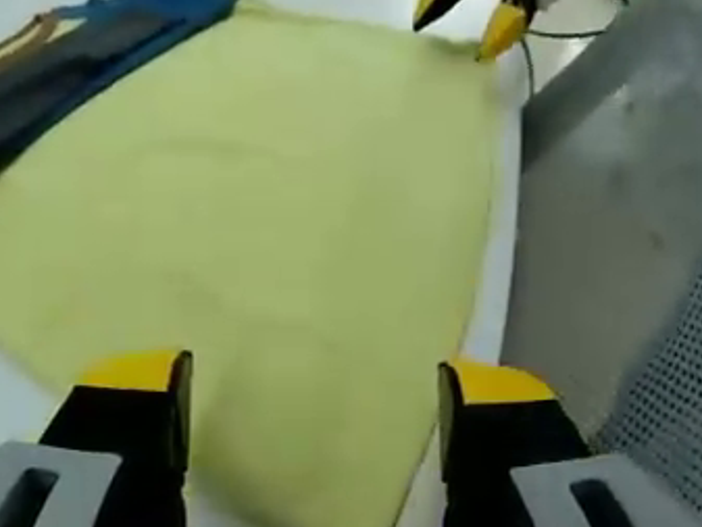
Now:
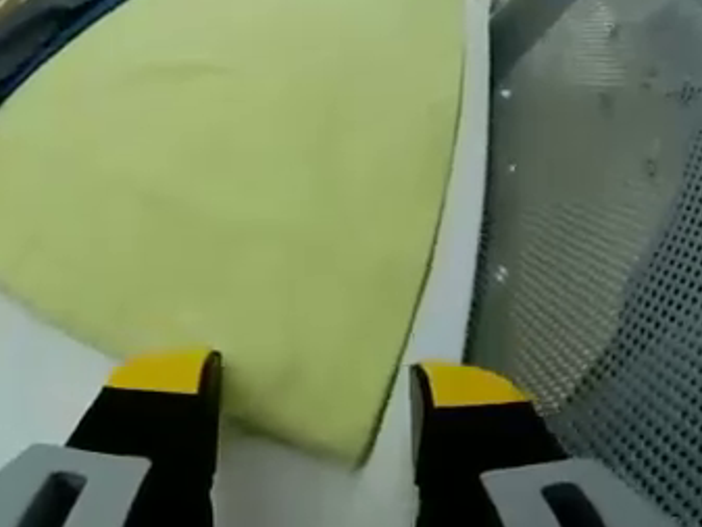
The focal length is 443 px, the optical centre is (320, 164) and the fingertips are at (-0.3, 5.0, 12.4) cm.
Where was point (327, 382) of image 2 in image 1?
[346, 489]
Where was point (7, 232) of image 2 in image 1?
[17, 293]
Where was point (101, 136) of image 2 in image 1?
[123, 209]
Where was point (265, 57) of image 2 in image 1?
[297, 140]
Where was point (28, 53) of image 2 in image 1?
[51, 101]
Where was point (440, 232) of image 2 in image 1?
[465, 340]
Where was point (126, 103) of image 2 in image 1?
[150, 175]
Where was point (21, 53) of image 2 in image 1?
[45, 100]
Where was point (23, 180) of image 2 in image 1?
[39, 244]
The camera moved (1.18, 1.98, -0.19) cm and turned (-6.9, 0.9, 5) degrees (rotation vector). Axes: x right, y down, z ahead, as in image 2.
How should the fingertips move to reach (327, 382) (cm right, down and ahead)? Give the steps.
Match in image 1: (346, 489)
Lens distortion: too large to triangulate
Depth ≈ 12.7 cm
Right of the camera ≈ 0.2 cm
Down from the camera ≈ 6.8 cm
Offset = (right, down, depth) - fingertips = (0.2, 6.8, 12.7) - (-0.3, 5.0, 12.4) = (0.5, 1.8, 0.3) cm
Would closing now pinch that exact spot? maybe
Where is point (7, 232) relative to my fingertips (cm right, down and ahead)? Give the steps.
Match in image 1: (17, 293)
Lens distortion: too large to triangulate
Depth ≈ 15.7 cm
Right of the camera ≈ -13.8 cm
Down from the camera ≈ 3.0 cm
Offset = (right, down, depth) - fingertips = (-13.8, 3.0, 15.7) - (-0.3, 5.0, 12.4) = (-13.5, -2.0, 3.3) cm
Would closing now pinch that exact spot? no
